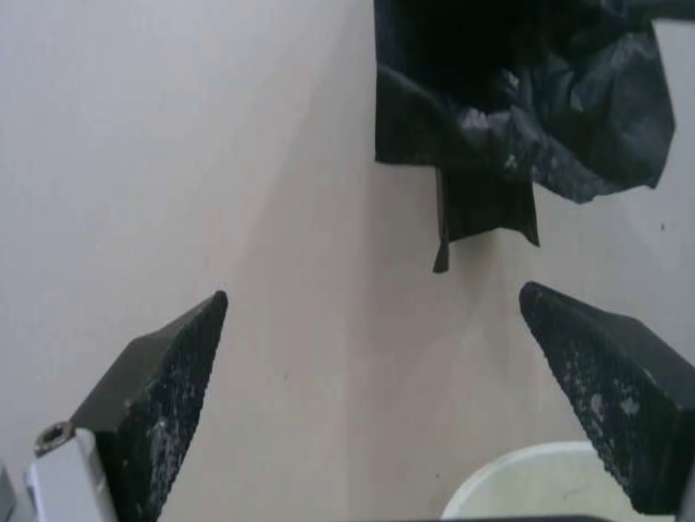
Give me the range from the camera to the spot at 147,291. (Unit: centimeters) That's 37.5 centimeters.
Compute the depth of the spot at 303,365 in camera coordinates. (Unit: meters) The depth is 0.413 meters.
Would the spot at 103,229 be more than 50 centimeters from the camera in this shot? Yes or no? No.
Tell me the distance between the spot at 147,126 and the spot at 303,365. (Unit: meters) I get 0.247 meters.
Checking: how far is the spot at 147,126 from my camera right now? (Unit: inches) I'd estimate 14.1 inches.
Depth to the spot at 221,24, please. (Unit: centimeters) About 35.4 centimeters from the camera.
